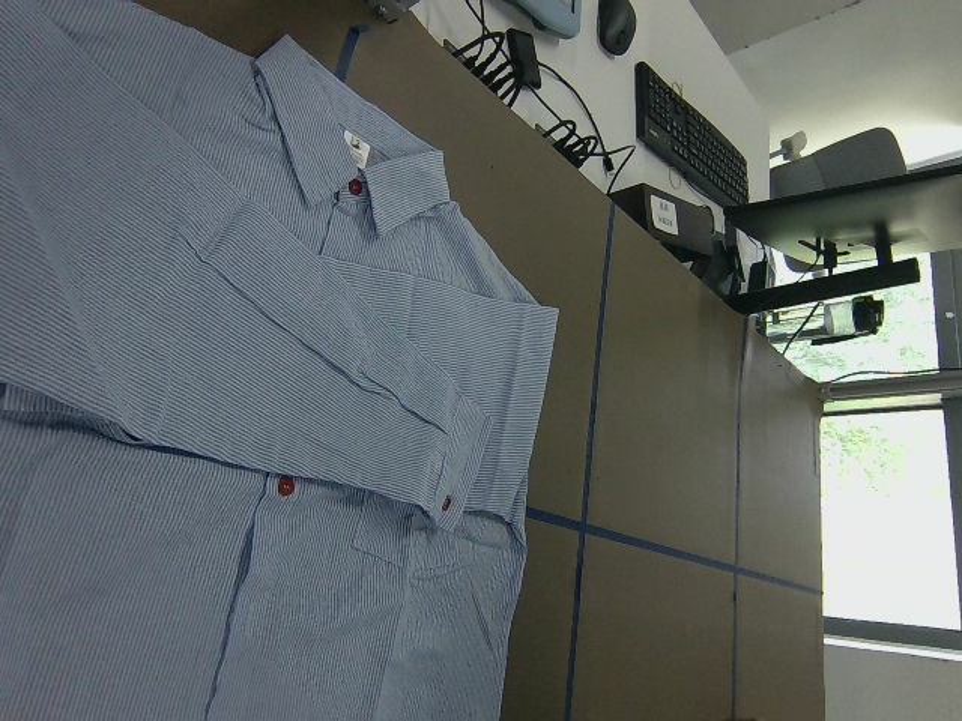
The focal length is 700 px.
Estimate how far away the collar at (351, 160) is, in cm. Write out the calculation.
Physical span: about 15.2 cm
Edges: (268, 96), (420, 212)
Apparent span = sqrt((420 - 268)^2 + (212 - 96)^2) = 191 px
Depth = focal length * physical span / apparent span = 700 * 15.2 / 191 = 55.7 cm
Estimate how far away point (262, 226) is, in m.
0.489
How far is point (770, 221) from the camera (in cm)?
111.8
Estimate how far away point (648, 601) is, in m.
0.833
